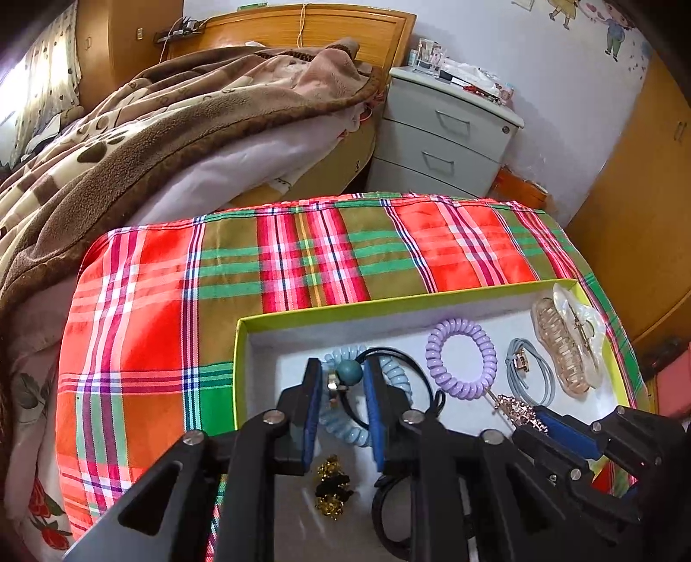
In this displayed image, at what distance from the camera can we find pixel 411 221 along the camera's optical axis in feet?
0.708

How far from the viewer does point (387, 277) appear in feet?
0.584

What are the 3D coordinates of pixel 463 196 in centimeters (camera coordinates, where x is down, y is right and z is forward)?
(-31.8, 38.7, 73.9)

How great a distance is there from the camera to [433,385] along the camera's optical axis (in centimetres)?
13.9

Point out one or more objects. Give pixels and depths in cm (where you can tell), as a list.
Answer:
- grey nightstand (445, 134): 61.4 cm
- brown blanket (173, 112)
- light blue coil tie (395, 372)
- teal bead (349, 372): 12.7 cm

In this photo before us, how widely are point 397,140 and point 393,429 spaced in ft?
2.649

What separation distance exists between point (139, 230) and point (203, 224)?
57 millimetres

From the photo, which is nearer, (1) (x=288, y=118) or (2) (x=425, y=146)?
(1) (x=288, y=118)

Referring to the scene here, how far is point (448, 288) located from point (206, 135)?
370 mm

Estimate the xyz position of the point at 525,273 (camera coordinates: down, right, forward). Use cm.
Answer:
(-2.3, 17.4, 20.6)

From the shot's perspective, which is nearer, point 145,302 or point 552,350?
point 145,302

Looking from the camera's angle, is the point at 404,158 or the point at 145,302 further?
the point at 404,158

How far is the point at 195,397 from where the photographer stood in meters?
0.119

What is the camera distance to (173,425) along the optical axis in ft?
0.352

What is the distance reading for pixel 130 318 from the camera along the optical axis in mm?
129

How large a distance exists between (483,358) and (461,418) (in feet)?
0.143

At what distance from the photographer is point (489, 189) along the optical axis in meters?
0.687

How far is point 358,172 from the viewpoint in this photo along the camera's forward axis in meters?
0.742
